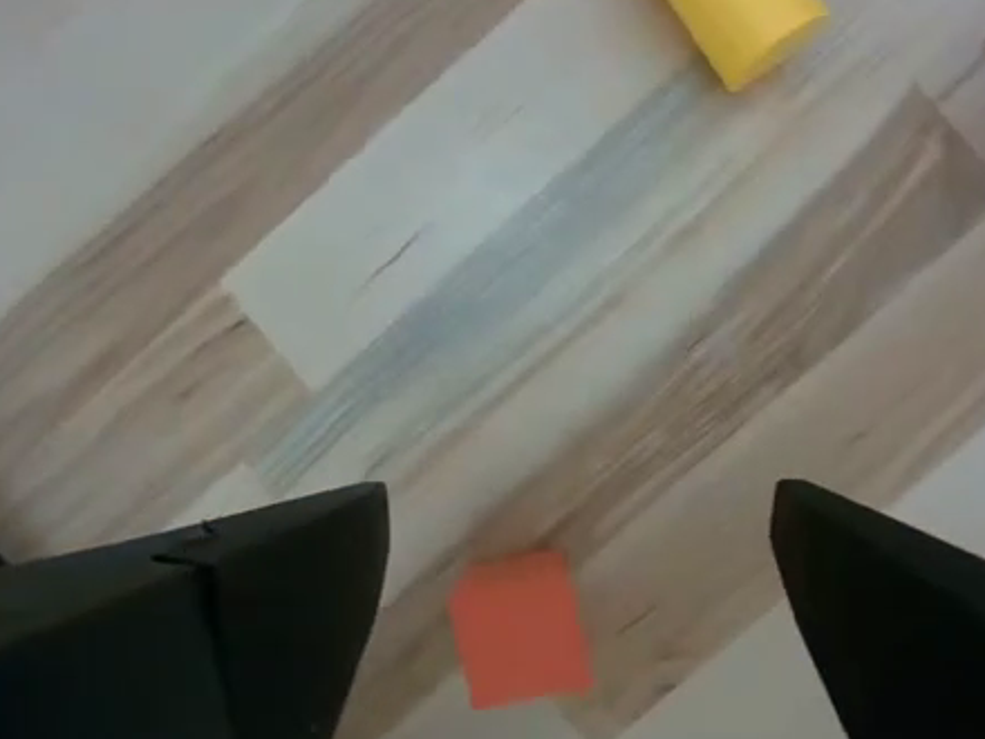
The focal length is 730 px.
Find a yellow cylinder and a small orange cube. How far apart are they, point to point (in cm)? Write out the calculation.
Yellow cylinder: pixel (744, 23), depth: about 17.6 cm
Small orange cube: pixel (520, 625), depth: about 18.0 cm
Difference in the image plane: about 15.8 cm
Depth difference = 18.0 - 17.6 = 0.4 cm
Total distance = sqrt(difference in the image plane^2 + depth difference^2) = sqrt(15.8^2 + 0.4^2) = 15.8 cm
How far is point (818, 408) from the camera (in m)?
0.203
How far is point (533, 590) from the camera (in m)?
0.183
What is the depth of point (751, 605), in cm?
20.6
